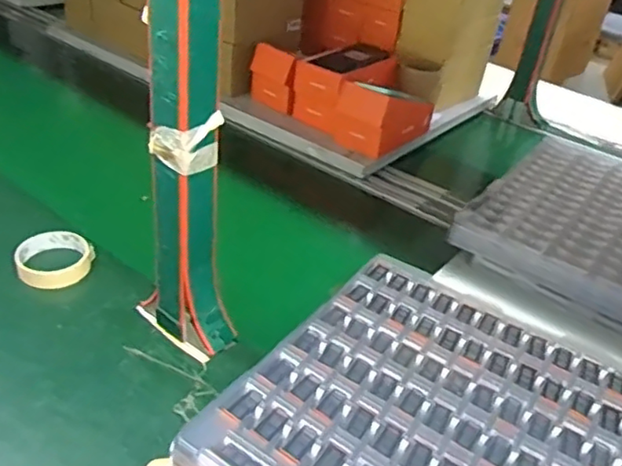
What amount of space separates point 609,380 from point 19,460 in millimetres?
585

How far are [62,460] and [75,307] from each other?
20.4 cm

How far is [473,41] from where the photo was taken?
1.23 metres

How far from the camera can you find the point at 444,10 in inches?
46.27

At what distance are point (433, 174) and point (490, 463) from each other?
40.57 inches

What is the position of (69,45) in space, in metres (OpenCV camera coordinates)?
(-0.579, -0.451, 1.471)

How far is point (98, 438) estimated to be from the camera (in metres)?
0.59

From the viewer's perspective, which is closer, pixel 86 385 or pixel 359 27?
pixel 86 385

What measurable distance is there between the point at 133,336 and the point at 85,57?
105.0 centimetres

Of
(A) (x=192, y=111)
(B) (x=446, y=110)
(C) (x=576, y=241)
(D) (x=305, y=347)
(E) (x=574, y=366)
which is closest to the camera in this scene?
(A) (x=192, y=111)

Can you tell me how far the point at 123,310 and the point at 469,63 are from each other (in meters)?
0.90

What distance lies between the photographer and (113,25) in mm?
1524

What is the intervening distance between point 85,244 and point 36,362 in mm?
178

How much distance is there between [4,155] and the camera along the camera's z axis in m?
1.74

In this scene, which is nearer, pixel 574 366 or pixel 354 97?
pixel 574 366

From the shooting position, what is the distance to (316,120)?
114.1 cm

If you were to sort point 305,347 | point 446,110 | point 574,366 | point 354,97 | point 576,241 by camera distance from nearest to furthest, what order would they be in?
1. point 305,347
2. point 574,366
3. point 576,241
4. point 354,97
5. point 446,110

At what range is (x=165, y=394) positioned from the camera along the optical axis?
2.058 feet

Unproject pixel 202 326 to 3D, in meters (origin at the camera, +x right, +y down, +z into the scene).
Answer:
(-0.117, 0.101, 0.662)

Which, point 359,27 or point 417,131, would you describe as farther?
point 359,27

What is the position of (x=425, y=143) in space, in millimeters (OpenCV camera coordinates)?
(226, -176, 1212)

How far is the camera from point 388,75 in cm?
122.3

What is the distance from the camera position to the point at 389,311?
26.41 inches
